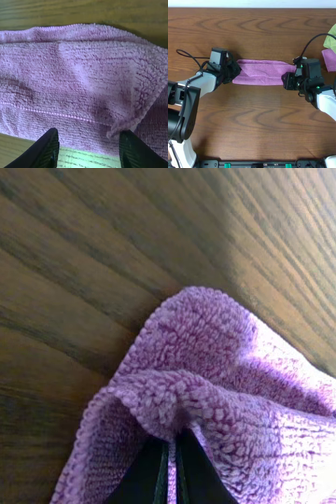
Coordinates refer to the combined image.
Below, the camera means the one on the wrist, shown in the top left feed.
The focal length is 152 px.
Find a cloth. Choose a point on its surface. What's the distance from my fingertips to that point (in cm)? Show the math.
Where the fingertips would meet: pixel (86, 138), depth ≈ 9.5 cm
Cloth: pixel (69, 80), depth ≈ 12.9 cm
Ahead = object depth - fingertip depth = 12.9 - 9.5 = 3.4 cm
Right of the fingertips ≈ -1.4 cm
Down from the fingertips ≈ -3.8 cm
Distance = sqrt(ahead^2 + right^2 + down^2) = sqrt(3.4^2 + (-1.4)^2 + (-3.8)^2) = 5.3 cm
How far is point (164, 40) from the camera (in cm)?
12.8
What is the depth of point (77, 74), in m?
0.126
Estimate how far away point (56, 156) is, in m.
0.090
